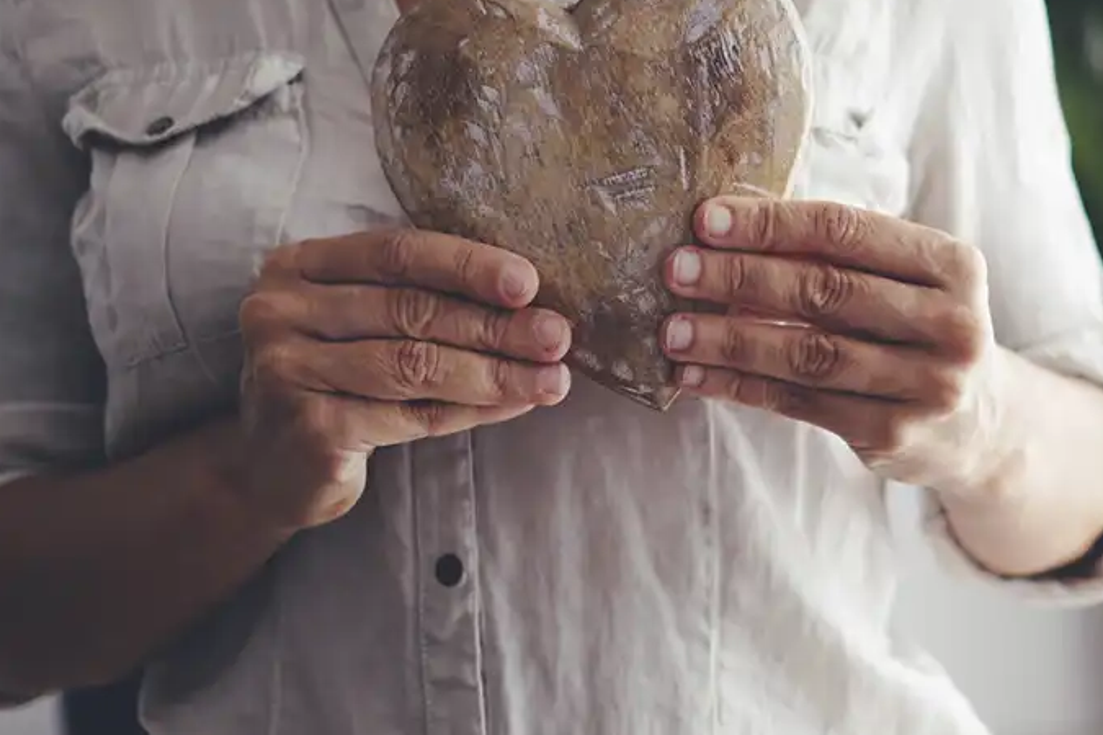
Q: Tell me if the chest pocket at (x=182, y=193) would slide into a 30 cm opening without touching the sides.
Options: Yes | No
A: Yes
